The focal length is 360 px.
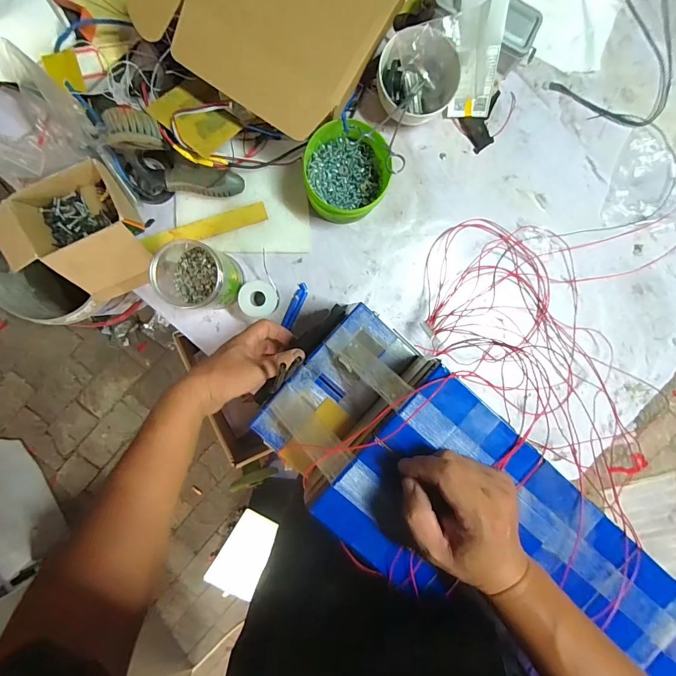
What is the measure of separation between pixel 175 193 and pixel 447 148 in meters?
0.417

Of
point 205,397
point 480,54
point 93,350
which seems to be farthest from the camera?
point 93,350

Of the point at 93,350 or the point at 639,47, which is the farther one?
the point at 93,350

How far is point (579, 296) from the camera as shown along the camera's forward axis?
0.588 meters

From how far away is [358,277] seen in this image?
56.7cm

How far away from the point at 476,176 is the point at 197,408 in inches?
20.75

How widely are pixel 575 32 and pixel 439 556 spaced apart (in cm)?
75.4

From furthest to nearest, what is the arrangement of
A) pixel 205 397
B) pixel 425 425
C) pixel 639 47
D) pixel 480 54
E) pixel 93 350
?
pixel 93 350 > pixel 639 47 > pixel 480 54 > pixel 205 397 > pixel 425 425

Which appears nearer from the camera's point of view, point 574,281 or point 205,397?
point 205,397

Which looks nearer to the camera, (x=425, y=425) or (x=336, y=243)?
(x=425, y=425)

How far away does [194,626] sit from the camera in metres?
1.309

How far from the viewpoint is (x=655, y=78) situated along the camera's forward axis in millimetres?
567

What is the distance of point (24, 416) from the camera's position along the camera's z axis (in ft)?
4.006

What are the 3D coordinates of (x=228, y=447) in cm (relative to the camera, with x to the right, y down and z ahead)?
(-28.1, 28.1, 92.5)

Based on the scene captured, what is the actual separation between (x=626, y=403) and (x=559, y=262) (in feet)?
0.870

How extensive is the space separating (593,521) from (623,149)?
22.19 inches

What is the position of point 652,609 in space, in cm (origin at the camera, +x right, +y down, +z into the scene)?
(33.2, 28.6, 38.2)

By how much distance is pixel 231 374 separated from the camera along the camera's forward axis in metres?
0.418

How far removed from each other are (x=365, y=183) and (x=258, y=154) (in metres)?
0.164

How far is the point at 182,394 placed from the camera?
1.279 feet

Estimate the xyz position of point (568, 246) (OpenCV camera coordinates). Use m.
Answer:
(0.367, -0.146, 0.577)

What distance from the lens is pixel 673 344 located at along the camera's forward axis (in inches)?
23.78

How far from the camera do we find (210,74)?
444 mm
